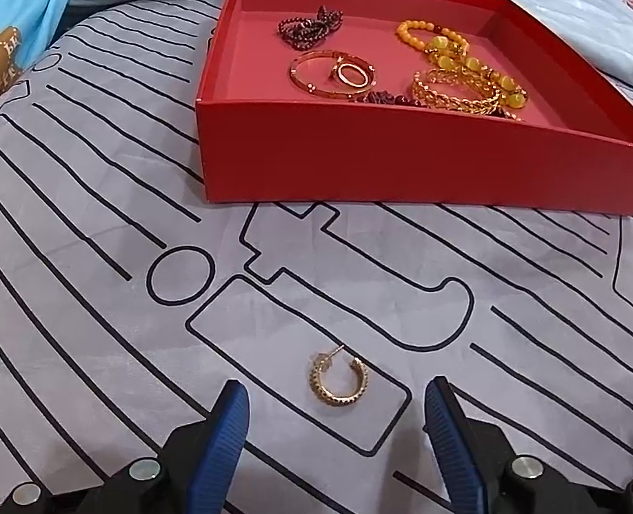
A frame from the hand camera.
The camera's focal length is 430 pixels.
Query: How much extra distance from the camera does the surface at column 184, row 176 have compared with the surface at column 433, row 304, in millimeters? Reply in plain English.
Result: From the viewpoint, the surface at column 184, row 176 is farther than the surface at column 433, row 304 by approximately 29 mm.
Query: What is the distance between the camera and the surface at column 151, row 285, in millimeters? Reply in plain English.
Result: The surface at column 151, row 285 lies at roughly 147 mm from the camera.
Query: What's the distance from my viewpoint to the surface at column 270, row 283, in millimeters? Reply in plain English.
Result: The range from the camera to the surface at column 270, row 283 is 153 mm.
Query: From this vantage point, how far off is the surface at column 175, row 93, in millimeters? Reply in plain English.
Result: Along the camera's viewing axis, the surface at column 175, row 93 is 225 mm out.
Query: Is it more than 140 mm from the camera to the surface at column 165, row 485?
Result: Nope.
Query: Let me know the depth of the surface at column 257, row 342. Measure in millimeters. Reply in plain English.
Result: From where the picture was taken, the surface at column 257, row 342 is about 139 mm away.
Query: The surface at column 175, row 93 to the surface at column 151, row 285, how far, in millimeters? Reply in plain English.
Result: The Euclidean distance from the surface at column 175, row 93 to the surface at column 151, row 285 measures 133 mm.
